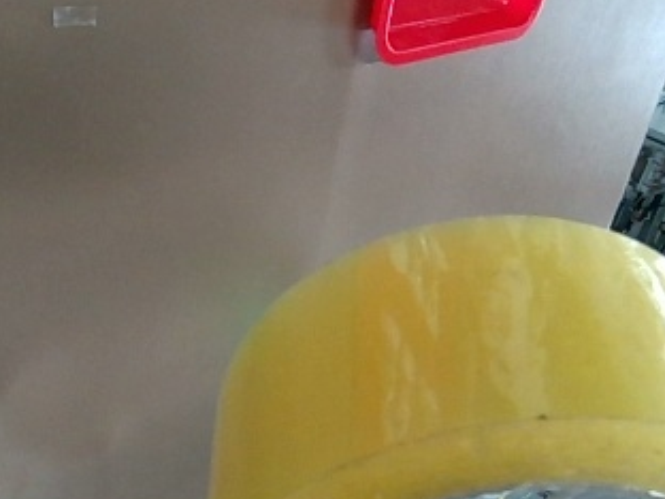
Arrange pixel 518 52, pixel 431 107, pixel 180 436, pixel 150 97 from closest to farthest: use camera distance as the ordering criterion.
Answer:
1. pixel 150 97
2. pixel 180 436
3. pixel 431 107
4. pixel 518 52

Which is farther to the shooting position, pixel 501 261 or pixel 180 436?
pixel 180 436

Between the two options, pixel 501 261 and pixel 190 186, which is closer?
pixel 501 261

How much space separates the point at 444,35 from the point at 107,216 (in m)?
0.400

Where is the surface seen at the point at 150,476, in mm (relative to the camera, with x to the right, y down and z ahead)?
(-192, 239, 857)

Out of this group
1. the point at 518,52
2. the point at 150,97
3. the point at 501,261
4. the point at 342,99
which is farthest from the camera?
the point at 518,52

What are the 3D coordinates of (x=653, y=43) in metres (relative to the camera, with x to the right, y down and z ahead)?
(0.498, -0.319, 1.303)

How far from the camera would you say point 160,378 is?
2.602 ft

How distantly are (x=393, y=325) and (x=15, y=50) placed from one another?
18.60 inches

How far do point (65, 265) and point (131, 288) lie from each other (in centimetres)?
7.7

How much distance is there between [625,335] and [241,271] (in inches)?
27.41

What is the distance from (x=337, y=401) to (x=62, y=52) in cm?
49.3

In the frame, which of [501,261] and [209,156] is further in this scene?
[209,156]

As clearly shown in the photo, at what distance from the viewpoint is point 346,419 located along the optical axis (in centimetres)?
12.3

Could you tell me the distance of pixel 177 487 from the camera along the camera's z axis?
2.966 ft

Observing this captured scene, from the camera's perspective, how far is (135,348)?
2.450 feet

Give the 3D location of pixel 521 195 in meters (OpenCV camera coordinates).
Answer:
(0.271, -0.078, 1.205)

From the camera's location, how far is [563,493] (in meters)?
0.197

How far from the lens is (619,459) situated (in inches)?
4.55

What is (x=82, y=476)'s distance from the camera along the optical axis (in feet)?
2.541

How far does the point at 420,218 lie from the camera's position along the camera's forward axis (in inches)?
40.23

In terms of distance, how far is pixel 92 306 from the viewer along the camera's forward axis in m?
0.684
